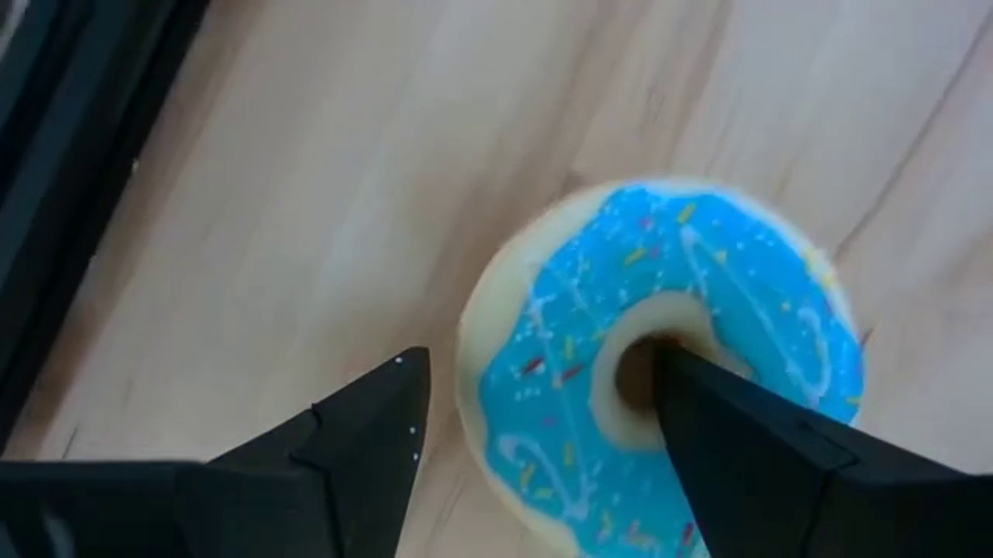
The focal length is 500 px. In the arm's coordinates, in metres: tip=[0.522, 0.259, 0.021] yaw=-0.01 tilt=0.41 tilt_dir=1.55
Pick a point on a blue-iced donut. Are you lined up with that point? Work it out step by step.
Blue-iced donut: pixel (653, 253)
Spot straight below the gripper: (546, 371)
Offset right in the image ≈ 0.018 m
Offset up in the image ≈ 0.023 m
Image right, in the arm's axes = (cos(yaw), sin(yaw)) = (cos(-0.01), sin(-0.01)) = (1.000, -0.010)
Image up, in the arm's axes = (-sin(yaw), cos(yaw)) = (0.010, 1.000)
Move = offset right × image right + offset up × image up = 0.018 × (1.000, -0.010) + 0.023 × (0.010, 1.000) = (0.018, 0.023) m
New position = tip + move = (0.522, 0.259) + (0.018, 0.023) = (0.540, 0.282) m
Length of the move = √(0.018² + 0.023²) = 0.029 m
Lined up (within 0.02 m)? 0.029 ≥ 0.02, so no
